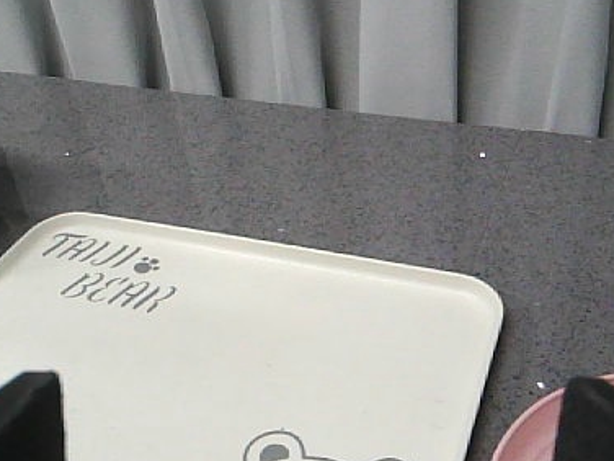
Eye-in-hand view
measured depth of the point at <505, 226> - 0.630 m
deeper of the point at <320, 147> and the point at <307, 277> - The point at <320, 147>
3D dist the point at <186, 118> to the point at <320, 147> - 0.156 m
the point at <157, 116> camera depth - 0.831 m
